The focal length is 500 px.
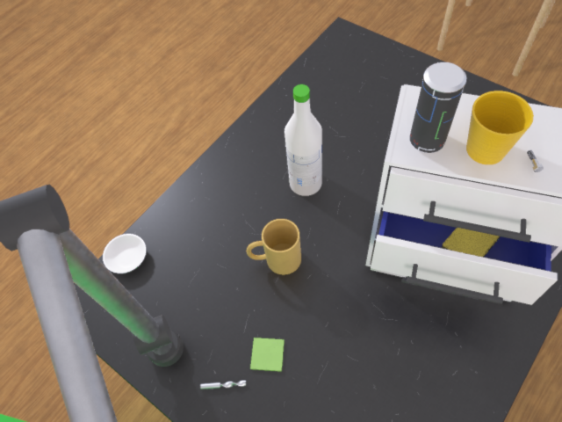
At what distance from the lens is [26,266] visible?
0.499 meters

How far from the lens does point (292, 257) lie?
1.003 metres

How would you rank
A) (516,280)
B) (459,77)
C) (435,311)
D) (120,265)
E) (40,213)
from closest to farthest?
(40,213) < (459,77) < (516,280) < (435,311) < (120,265)

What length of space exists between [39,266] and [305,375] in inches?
23.44

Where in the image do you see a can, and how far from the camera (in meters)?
(436,106), 0.654 meters

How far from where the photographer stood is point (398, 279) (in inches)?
40.81

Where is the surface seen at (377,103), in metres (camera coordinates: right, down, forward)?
(0.248, -0.277, 1.285)

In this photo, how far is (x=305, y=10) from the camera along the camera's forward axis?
8.947 ft

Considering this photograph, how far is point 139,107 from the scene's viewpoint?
2.442 meters

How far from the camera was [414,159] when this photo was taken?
73.8cm

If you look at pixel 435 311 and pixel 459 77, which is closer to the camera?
pixel 459 77

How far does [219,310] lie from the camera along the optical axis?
1.029 meters

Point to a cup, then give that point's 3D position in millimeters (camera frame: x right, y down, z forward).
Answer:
(498,120), at (314, -131, 720)

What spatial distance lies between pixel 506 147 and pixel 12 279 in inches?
77.04

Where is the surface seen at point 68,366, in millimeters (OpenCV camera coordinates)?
(-207, 151, 486)

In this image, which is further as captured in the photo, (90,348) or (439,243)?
(439,243)

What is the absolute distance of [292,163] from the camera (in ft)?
3.486

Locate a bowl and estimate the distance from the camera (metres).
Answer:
(124, 253), 1.108 metres

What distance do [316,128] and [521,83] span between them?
1776 mm

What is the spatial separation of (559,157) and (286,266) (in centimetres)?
53.2
